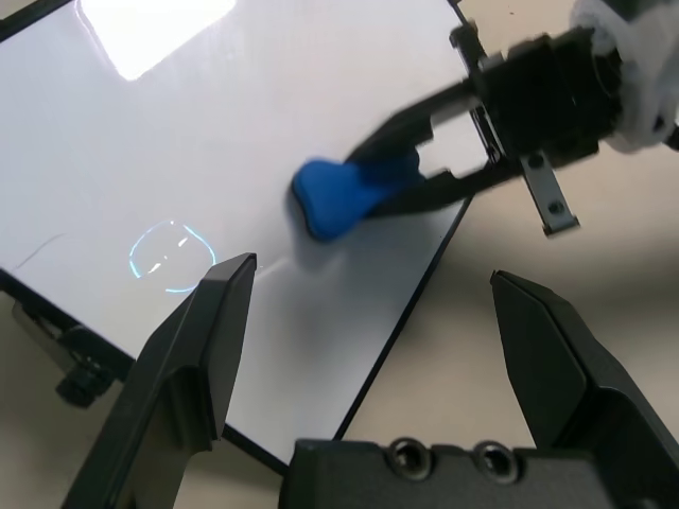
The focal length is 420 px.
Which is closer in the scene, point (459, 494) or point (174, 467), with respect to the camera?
point (459, 494)

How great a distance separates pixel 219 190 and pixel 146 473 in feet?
0.48

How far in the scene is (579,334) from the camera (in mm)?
88

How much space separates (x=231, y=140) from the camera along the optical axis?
0.20 metres

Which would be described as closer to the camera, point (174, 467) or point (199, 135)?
point (174, 467)

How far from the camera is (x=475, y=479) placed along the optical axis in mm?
56

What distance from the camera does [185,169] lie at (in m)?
0.19

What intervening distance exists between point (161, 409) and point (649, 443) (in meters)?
0.08

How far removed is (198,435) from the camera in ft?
0.28

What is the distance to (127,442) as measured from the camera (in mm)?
62

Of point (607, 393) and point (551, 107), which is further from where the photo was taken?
point (551, 107)

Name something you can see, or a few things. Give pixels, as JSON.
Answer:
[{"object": "eraser", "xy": [334, 196]}]

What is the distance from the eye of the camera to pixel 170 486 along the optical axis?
0.250ft

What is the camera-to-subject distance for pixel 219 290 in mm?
96

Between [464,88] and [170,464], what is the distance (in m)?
0.20

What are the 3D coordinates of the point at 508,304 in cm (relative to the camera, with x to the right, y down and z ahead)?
(4.5, 1.3, 11.2)

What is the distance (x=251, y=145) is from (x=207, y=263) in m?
0.06

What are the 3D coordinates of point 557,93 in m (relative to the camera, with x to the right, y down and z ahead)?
(0.093, -0.070, 0.178)
